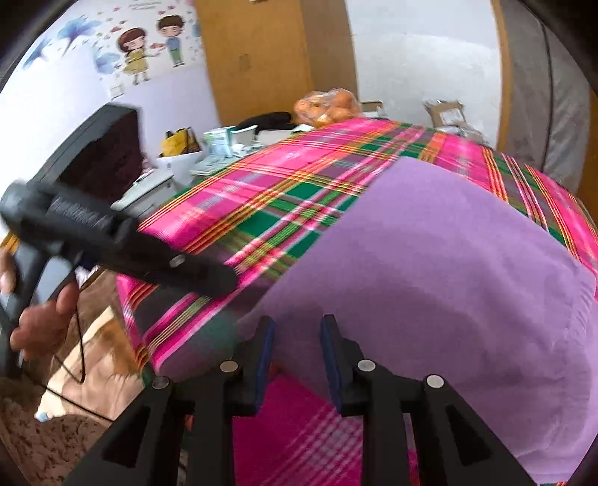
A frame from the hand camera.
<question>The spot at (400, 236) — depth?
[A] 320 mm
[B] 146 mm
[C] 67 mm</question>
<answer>[B] 146 mm</answer>
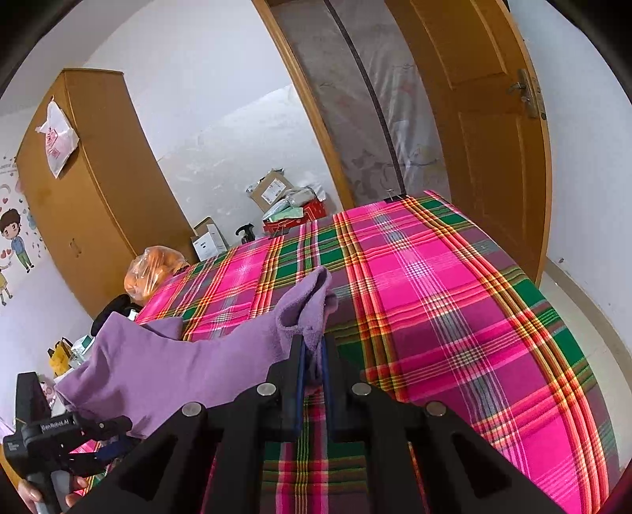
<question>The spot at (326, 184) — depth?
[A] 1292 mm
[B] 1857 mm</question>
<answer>[A] 1292 mm</answer>
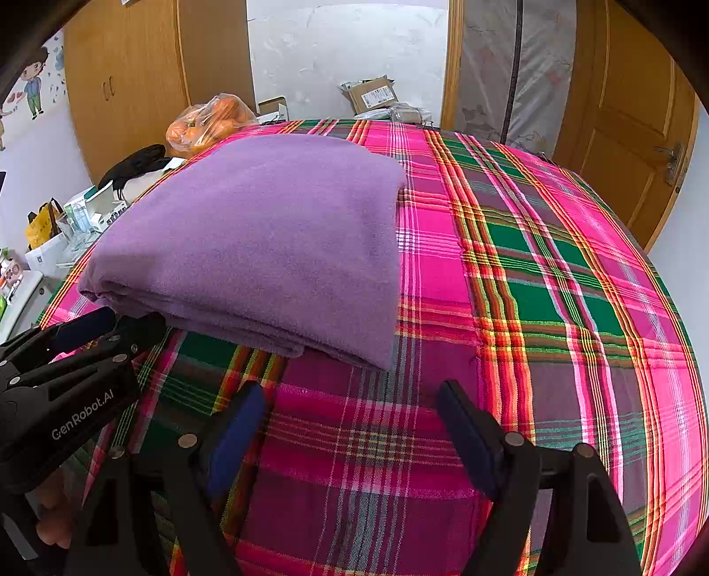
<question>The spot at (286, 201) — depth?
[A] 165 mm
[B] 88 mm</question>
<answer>[A] 165 mm</answer>
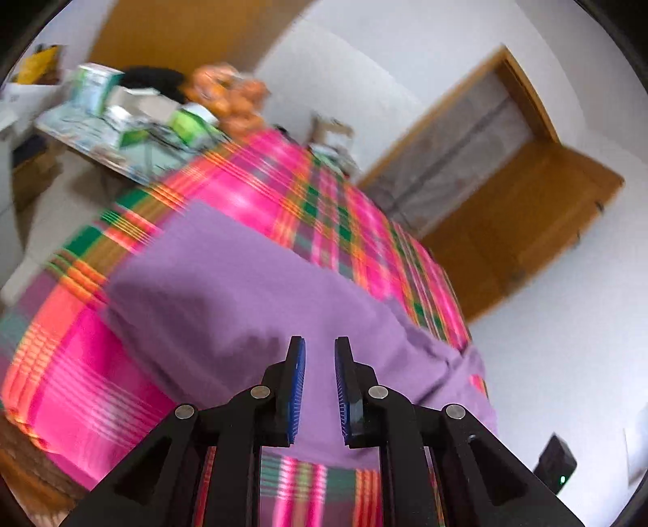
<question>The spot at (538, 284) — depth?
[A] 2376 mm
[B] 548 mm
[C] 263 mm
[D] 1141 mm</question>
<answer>[D] 1141 mm</answer>
